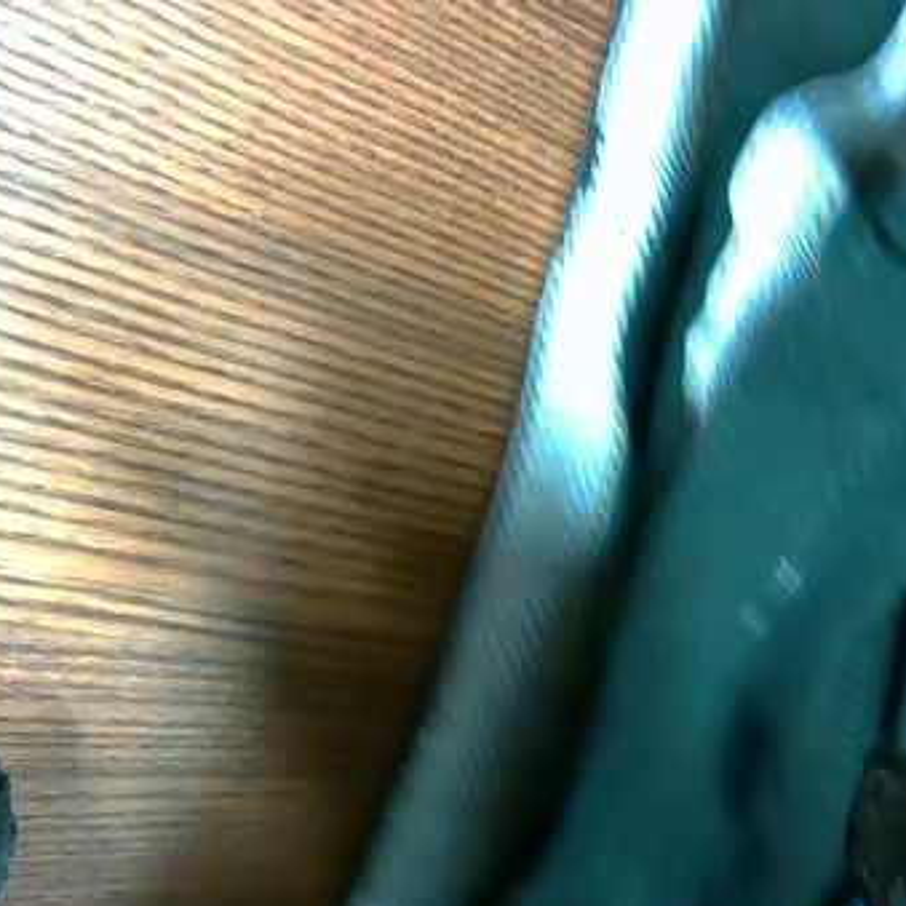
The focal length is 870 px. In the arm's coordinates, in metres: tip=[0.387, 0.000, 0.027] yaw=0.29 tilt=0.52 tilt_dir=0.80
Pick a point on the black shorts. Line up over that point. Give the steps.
Black shorts: at (864, 482)
Where the gripper would land: (309, 653)
Offset right in the picture ≈ 0.112 m
Offset up in the picture ≈ 0.018 m
Picture right, in the arm's axes = (cos(yaw), sin(yaw)) = (cos(0.29), sin(0.29)) = (0.958, 0.286)
Picture up, in the arm's axes = (-sin(yaw), cos(yaw)) = (-0.286, 0.958)
Move = offset right × picture right + offset up × picture up = 0.112 × (0.958, 0.286) + 0.018 × (-0.286, 0.958) = (0.102, 0.049) m
Goal = tip + move = (0.387, 0.000) + (0.102, 0.049) = (0.489, 0.049) m
Distance to move = √(0.102² + 0.049²) = 0.113 m
Lined up to begin with (within 0.02 m)? 0.113 ≥ 0.02, so no
